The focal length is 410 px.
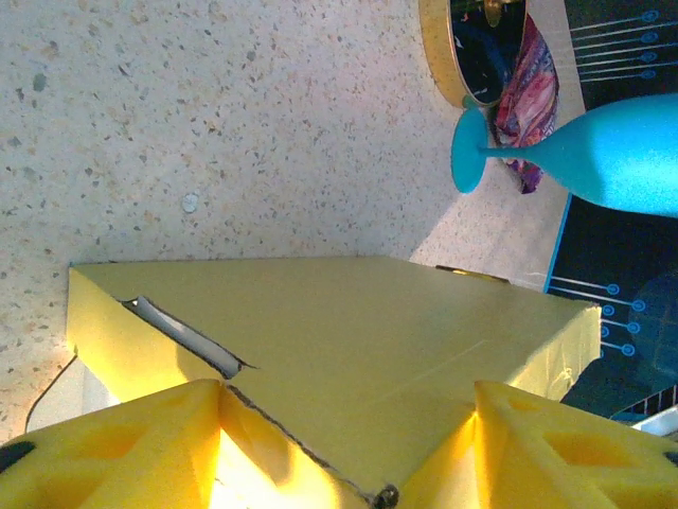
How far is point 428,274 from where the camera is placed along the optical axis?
0.229m

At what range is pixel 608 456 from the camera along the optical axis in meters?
0.067

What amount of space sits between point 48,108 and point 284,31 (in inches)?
4.34

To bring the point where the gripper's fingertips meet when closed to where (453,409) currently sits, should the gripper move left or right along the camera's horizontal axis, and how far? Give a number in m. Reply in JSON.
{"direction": "right", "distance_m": 0.024}

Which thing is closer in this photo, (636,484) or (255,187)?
(636,484)

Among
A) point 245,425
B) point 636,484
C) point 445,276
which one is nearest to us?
point 636,484

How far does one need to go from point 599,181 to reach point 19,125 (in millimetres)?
326

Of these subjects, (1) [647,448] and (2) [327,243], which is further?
(2) [327,243]

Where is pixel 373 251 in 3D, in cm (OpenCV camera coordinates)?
(2.4, -0.1, 28.3)

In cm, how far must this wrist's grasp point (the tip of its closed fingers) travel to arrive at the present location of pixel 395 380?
1.5

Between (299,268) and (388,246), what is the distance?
4.45 inches

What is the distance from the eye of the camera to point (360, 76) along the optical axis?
241mm

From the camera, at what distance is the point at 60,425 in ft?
0.227

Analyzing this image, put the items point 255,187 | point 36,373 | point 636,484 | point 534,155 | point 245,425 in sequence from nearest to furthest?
point 636,484
point 245,425
point 36,373
point 255,187
point 534,155

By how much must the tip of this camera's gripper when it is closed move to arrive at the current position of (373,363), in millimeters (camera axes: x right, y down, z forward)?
(8, -6, 16)

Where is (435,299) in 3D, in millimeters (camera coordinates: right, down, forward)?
(42, 20, 178)

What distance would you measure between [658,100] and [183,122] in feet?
0.965

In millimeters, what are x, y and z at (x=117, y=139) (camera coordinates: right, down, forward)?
(-80, -41, 147)

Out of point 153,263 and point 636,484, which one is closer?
point 636,484

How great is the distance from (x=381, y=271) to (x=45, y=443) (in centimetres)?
17.3

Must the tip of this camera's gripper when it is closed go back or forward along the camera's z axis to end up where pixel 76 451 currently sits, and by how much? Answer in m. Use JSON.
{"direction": "back", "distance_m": 0.028}

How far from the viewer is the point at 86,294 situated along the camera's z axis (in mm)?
134

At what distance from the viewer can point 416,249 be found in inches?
12.95

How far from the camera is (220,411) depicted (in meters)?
0.089

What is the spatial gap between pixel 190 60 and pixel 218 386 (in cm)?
13.2

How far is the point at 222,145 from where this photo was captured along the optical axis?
18.1 cm

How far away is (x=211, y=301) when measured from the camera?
0.133 m
